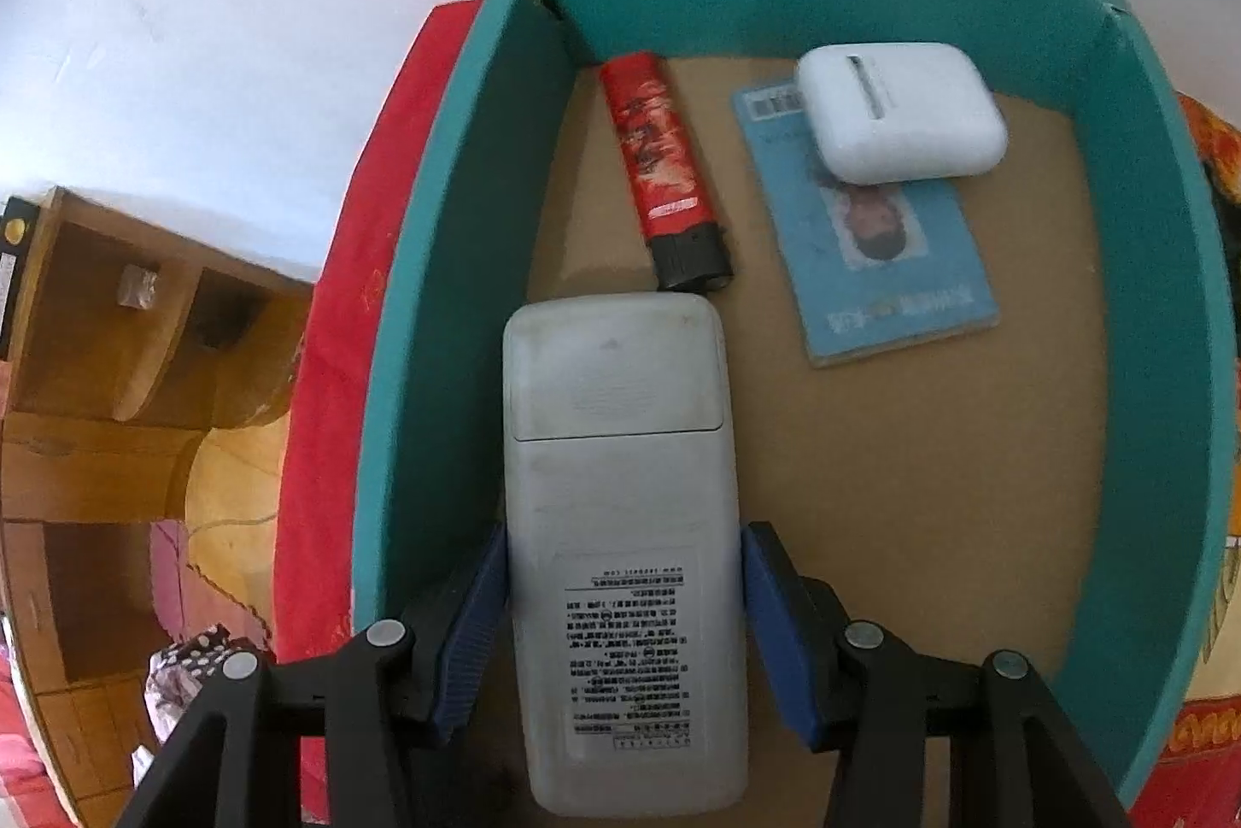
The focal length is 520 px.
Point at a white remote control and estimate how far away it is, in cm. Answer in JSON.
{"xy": [616, 507], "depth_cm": 10.7}
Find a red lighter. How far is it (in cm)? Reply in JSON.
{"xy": [662, 164], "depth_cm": 12.8}
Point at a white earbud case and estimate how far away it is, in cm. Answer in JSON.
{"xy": [903, 108], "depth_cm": 10.1}
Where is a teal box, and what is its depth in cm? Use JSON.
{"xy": [433, 301], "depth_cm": 10.5}
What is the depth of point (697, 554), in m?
0.105
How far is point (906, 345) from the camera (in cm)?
11.8
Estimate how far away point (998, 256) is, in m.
0.112
